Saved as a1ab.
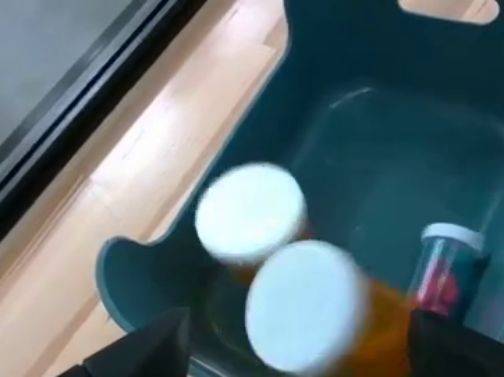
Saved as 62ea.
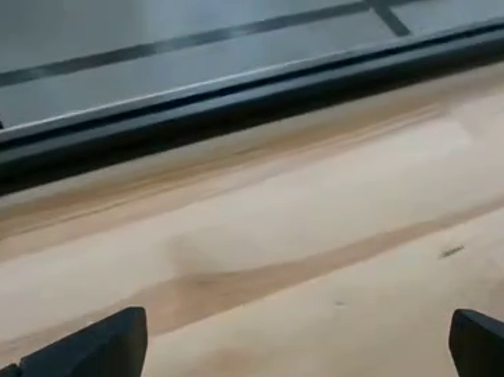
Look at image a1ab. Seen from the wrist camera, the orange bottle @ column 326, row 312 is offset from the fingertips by 0.8 centimeters right.
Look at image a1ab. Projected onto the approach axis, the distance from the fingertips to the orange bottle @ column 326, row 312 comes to 2.8 centimeters.
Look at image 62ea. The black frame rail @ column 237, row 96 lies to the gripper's left.
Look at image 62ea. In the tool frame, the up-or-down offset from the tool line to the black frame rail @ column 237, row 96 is 5.2 centimeters up.
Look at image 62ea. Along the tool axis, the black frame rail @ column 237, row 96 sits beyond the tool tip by 16.4 centimeters.
